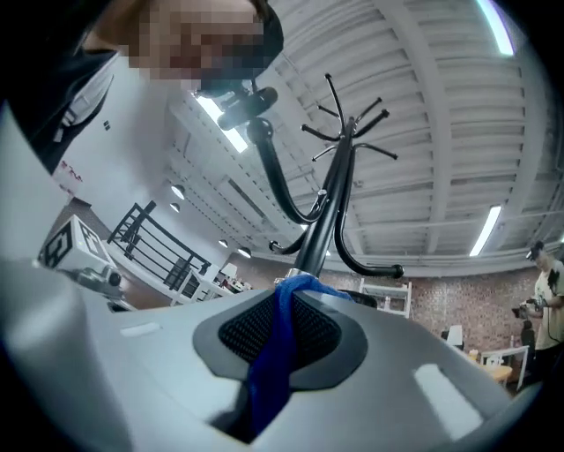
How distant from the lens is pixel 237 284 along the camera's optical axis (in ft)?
7.439

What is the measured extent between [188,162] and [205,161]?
3.626ft

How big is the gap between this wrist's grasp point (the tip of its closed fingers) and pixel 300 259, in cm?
5.1

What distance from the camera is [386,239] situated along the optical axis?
264.7 centimetres

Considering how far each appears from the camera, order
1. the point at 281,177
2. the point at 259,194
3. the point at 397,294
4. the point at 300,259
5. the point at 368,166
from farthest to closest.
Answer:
the point at 259,194
the point at 397,294
the point at 368,166
the point at 300,259
the point at 281,177

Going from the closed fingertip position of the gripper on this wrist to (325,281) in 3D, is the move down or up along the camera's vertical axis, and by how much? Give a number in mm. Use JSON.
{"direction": "down", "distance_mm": 1597}

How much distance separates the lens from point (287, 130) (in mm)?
1808

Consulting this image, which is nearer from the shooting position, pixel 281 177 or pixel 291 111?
pixel 281 177

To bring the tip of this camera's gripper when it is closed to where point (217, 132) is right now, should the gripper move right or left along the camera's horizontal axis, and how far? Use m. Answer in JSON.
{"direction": "left", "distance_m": 1.431}

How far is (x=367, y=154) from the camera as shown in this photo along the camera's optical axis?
1.585m

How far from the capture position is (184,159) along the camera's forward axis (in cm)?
347.2

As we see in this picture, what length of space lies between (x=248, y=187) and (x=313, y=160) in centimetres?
274.7

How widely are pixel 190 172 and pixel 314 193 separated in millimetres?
4001

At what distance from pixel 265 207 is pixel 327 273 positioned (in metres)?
2.606

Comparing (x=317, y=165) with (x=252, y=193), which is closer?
(x=317, y=165)

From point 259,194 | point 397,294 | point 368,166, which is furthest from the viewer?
point 259,194

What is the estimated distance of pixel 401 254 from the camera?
2.727 metres

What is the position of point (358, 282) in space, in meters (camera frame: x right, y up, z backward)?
(1.879, -1.493, -2.998)

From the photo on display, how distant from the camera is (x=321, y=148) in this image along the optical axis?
1689mm

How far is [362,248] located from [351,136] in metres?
3.194

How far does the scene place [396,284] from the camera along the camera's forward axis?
2.384m

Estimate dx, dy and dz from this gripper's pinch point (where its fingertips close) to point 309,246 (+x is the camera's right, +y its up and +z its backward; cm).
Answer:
(3.6, 2.6, -4.7)

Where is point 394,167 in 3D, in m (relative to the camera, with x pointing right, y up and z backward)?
(1.576, 0.815, -1.508)

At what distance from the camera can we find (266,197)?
3.365m

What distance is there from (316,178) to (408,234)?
7.512 feet

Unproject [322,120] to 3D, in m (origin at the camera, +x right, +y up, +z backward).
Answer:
(0.515, 1.400, -1.499)

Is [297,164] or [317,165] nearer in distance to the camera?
[317,165]
